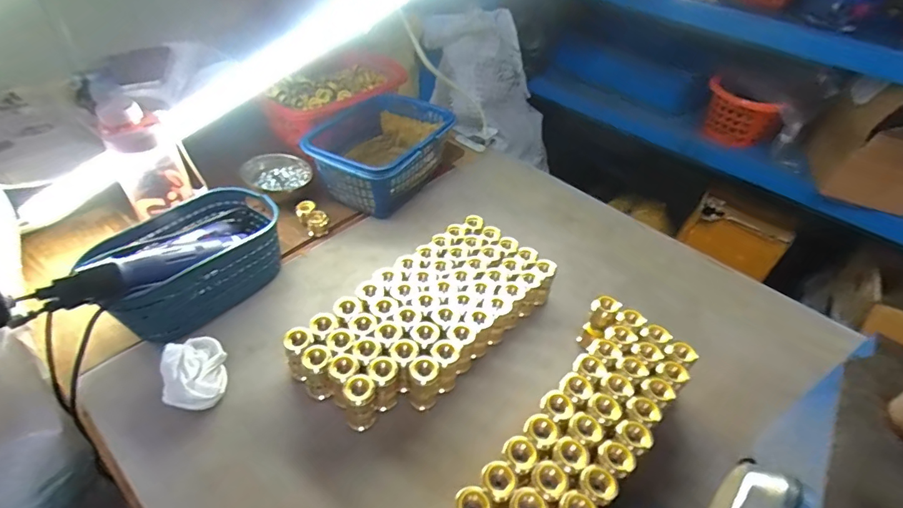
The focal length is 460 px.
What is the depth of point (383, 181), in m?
0.748
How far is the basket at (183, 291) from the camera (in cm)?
60.6
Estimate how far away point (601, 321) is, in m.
0.572
